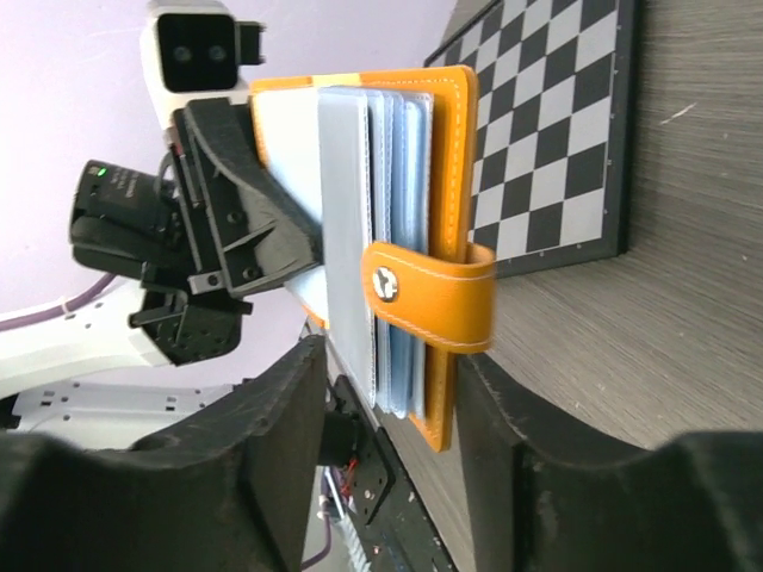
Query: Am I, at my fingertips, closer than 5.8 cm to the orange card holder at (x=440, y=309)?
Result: Yes
